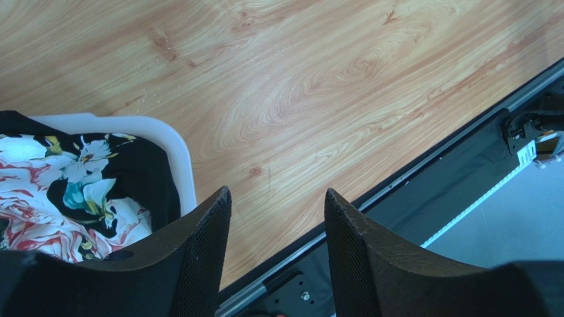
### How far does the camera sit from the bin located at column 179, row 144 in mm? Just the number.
245

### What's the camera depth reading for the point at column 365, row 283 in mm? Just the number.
79

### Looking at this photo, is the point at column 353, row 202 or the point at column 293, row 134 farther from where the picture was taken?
point at column 353, row 202

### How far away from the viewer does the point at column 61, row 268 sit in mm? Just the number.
39

